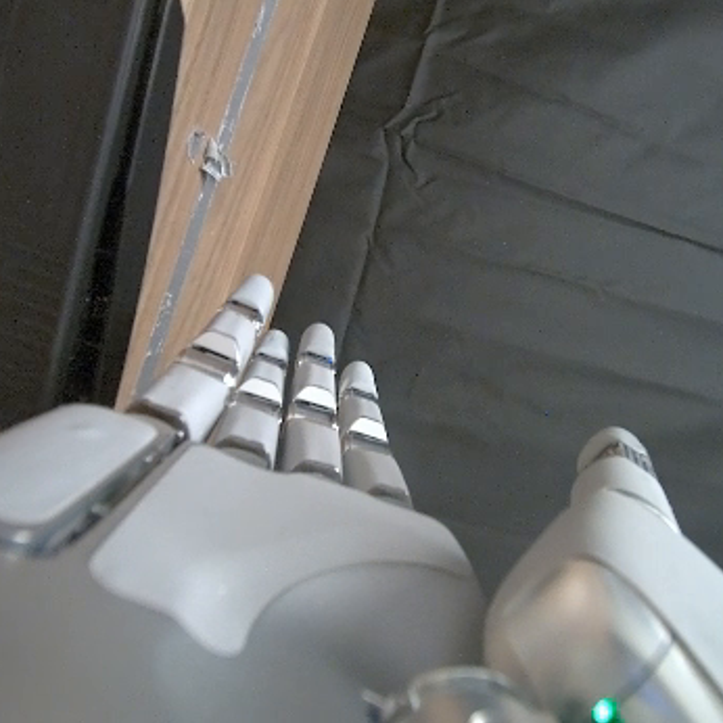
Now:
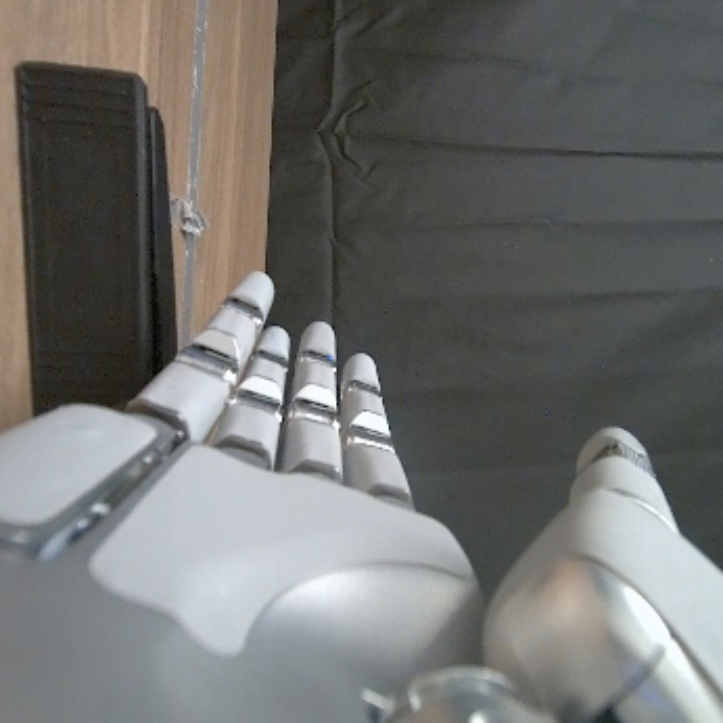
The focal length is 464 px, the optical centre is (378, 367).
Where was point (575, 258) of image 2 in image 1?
[617, 333]
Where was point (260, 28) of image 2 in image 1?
[351, 5]
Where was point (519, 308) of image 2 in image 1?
[544, 367]
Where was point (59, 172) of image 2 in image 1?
[30, 17]
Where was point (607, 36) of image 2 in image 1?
[705, 117]
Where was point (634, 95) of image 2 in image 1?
[719, 184]
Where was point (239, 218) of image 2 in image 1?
[276, 185]
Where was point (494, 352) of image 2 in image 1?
[507, 404]
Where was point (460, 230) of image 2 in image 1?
[504, 270]
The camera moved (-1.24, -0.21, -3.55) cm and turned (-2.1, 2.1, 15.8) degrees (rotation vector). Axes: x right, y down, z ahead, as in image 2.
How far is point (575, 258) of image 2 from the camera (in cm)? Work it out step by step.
In image 1: (617, 333)
Lens distortion: small, but non-square pixels can throw off triangulation
Estimated depth ≈ 61.1 cm
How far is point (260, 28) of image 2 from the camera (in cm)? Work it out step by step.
In image 1: (351, 5)
Lens distortion: small, but non-square pixels can throw off triangulation
Estimated depth ≈ 48.6 cm
